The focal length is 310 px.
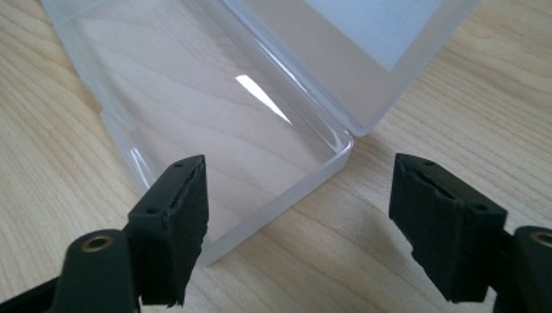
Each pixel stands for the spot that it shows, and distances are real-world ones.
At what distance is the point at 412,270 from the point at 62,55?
0.655ft

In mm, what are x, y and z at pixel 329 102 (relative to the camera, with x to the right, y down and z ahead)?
(23, -24, 136)

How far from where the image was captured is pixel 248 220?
12.1 centimetres

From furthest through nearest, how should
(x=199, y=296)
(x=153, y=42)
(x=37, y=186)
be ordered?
(x=153, y=42), (x=37, y=186), (x=199, y=296)

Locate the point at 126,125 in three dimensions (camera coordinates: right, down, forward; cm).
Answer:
(-7.0, -1.5, 14.5)

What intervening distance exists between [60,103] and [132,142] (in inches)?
1.95

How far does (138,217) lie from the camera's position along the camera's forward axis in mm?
62

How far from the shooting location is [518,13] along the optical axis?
0.481 feet

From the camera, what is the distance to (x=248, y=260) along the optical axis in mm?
115

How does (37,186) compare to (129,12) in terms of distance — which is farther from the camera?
(129,12)

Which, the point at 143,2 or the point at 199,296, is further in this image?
the point at 143,2

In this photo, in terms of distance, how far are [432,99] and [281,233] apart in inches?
3.39

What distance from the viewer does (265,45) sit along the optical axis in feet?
0.509

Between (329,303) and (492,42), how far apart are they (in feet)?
0.445

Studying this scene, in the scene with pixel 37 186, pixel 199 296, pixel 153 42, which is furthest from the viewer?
pixel 153 42

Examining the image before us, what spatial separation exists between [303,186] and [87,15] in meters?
0.164

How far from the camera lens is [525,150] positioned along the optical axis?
0.395 ft

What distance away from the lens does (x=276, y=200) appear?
0.123m

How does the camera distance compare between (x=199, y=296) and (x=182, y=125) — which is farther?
(x=182, y=125)

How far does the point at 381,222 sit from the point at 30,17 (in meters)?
0.227

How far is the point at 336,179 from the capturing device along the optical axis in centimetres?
12.4

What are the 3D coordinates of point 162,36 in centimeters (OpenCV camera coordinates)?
(-6.1, -6.5, 16.5)

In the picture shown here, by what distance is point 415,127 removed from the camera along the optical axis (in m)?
0.129
